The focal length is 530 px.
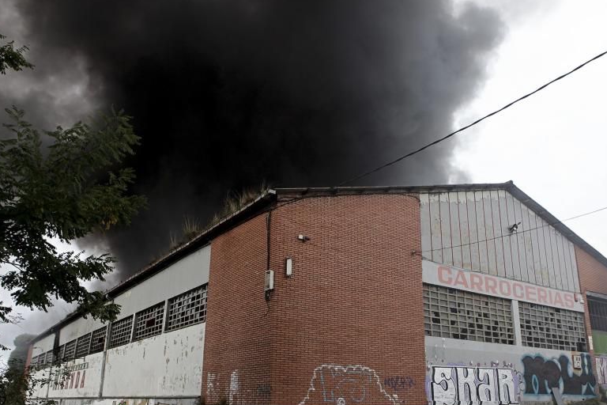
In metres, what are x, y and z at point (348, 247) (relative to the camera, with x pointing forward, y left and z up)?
(13.91, -1.19, -1.19)

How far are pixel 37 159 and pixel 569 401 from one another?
18.4m

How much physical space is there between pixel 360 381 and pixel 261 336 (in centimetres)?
272

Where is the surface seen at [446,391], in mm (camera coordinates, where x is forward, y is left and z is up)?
(14480, -4002, -5288)

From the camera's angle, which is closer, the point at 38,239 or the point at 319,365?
the point at 38,239

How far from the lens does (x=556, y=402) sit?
17.4m

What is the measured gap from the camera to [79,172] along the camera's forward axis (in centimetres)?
752

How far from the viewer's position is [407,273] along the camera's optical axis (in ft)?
48.7

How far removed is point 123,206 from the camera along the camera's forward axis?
7.72m

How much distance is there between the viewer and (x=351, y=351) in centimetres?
1305

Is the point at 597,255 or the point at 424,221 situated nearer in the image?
the point at 424,221

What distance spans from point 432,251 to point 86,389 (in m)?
18.6

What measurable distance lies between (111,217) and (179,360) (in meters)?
10.5

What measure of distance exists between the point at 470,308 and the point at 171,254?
34.4ft

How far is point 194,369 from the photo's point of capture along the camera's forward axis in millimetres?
15786

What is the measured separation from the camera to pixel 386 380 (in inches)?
526

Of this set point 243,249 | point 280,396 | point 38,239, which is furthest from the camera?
point 243,249

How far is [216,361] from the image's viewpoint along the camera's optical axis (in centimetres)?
1466

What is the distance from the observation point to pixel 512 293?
17.8 meters

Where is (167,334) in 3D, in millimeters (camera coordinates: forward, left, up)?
(18324, 4711, -4564)

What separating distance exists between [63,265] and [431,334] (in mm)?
10558

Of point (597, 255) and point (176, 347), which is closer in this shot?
point (176, 347)

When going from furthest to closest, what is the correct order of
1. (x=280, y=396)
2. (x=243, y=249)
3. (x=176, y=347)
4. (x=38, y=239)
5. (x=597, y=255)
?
1. (x=597, y=255)
2. (x=176, y=347)
3. (x=243, y=249)
4. (x=280, y=396)
5. (x=38, y=239)
